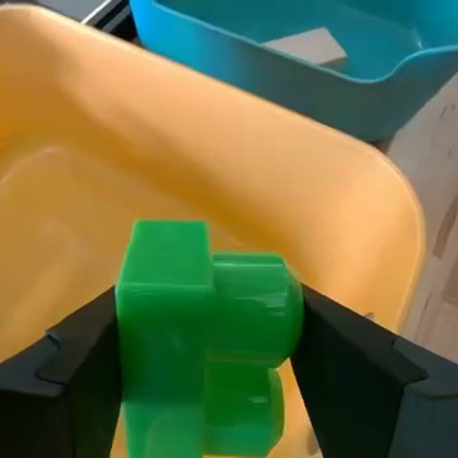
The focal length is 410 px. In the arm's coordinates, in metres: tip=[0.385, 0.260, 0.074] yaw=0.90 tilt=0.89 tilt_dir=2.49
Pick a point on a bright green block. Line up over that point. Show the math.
Bright green block: pixel (205, 318)
Where the gripper would land: (214, 304)
Error right in the image ≈ -0.004 m
Error up in the image ≈ -0.013 m
Image right, in the arm's axes = (cos(yaw), sin(yaw)) = (cos(0.90), sin(0.90)) = (0.622, 0.783)
Image up, in the arm's axes = (-sin(yaw), cos(yaw)) = (-0.783, 0.622)
Move = error right * image right + error up * image up = -0.004 * (0.622, 0.783) + (-0.013) * (-0.783, 0.622) = (0.008, -0.011) m
Target = tip + move = (0.385, 0.260) + (0.008, -0.011) = (0.393, 0.249) m
Distance to move = sqrt(0.008^2 + (-0.011)^2) = 0.014 m
Lined up already (within 0.02 m)? 0.014 < 0.02, so yes
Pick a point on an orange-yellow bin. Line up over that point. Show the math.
Orange-yellow bin: pixel (20, 204)
Where the gripper would land: (214, 304)
Error right in the image ≈ -0.097 m
Error up in the image ≈ 0.088 m
Image right, in the arm's axes = (cos(yaw), sin(yaw)) = (cos(0.90), sin(0.90)) = (0.622, 0.783)
Image up, in the arm's axes = (-sin(yaw), cos(yaw)) = (-0.783, 0.622)
Move = error right * image right + error up * image up = -0.097 * (0.622, 0.783) + 0.088 * (-0.783, 0.622) = (-0.129, -0.021) m
Target = tip + move = (0.385, 0.260) + (-0.129, -0.021) = (0.256, 0.239) m
Distance to move = sqrt((-0.129)^2 + (-0.021)^2) = 0.131 m
Lined up already (within 0.02 m)? 0.131 >= 0.02, so no
